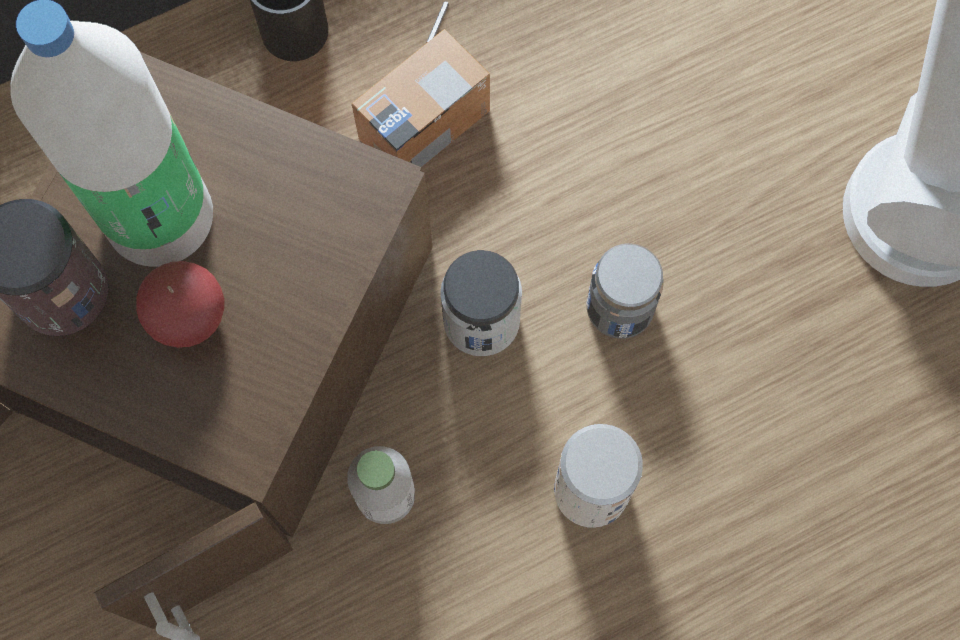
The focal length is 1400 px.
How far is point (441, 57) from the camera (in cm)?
128.0
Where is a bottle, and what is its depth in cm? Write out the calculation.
Location: (381, 484)
Edge pixels: (354, 499), (409, 471)
Size in pixels = √((409 − 354)² + (499 − 471)²) = 62 px
Physical size ≈ 5.1 cm
Distance = focal length × physical size ÷ size in pixels = 1400 × 5.1 ÷ 62 = 115.2 cm
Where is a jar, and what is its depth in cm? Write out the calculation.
Location: (624, 291)
Edge pixels: (591, 279), (657, 302)
Size in pixels = √((657 − 591)² + (302 − 279)²) = 70 px
Physical size ≈ 6.0 cm
Distance = focal length × physical size ÷ size in pixels = 1400 × 6.0 ÷ 70 = 120.0 cm
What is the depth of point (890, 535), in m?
1.225
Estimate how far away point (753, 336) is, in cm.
128.0
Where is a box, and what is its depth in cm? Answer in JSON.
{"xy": [424, 102], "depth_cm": 126.7}
